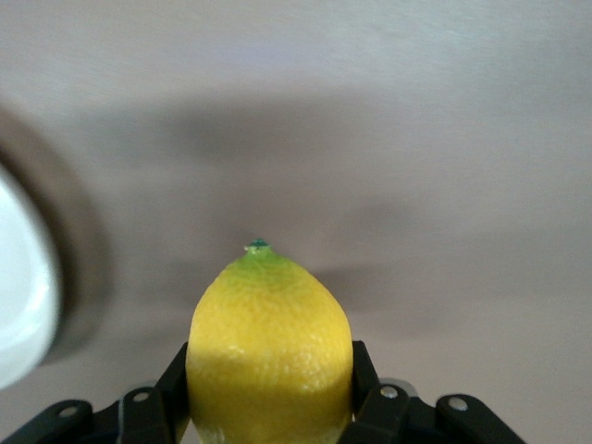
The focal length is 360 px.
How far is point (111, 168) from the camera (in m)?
0.194
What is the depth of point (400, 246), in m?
0.198
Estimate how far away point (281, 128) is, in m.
0.179
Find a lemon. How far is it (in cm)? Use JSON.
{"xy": [268, 364], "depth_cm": 10.7}
